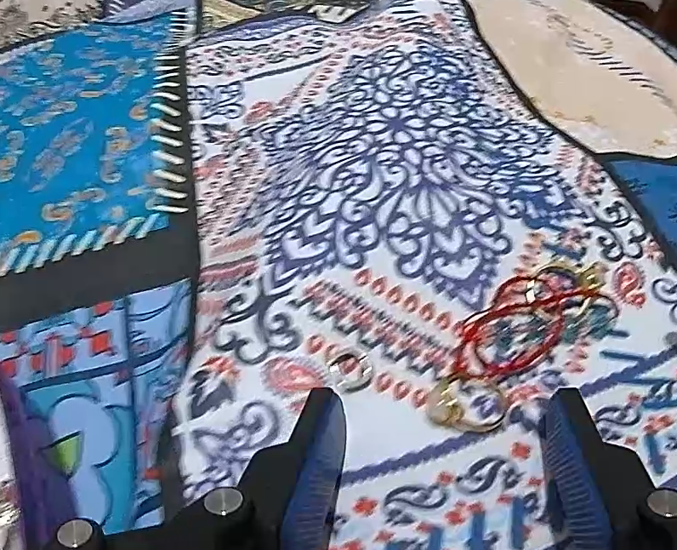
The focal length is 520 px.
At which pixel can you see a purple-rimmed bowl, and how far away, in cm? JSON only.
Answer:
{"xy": [19, 444], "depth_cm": 12.3}

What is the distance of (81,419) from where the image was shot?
0.523ft

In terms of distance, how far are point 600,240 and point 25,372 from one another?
0.21 meters

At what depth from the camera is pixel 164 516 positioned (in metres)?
0.11

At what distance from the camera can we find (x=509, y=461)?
11.3 cm

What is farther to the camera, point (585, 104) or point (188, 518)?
point (585, 104)

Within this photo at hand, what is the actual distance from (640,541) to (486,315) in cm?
8.5

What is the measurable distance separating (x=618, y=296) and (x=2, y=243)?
0.25 m

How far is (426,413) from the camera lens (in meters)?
0.12

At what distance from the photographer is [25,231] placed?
0.682ft

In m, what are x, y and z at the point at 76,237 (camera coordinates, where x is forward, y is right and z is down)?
(0.207, -0.116, -0.015)

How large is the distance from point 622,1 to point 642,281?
2253mm

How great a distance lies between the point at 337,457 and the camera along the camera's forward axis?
11.1cm

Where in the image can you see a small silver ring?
(351, 368)

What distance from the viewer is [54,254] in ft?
0.66

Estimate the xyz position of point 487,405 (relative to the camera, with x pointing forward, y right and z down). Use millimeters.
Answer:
(125, 37, 33)

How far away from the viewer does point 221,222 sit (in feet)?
0.66

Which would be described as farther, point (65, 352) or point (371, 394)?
point (65, 352)
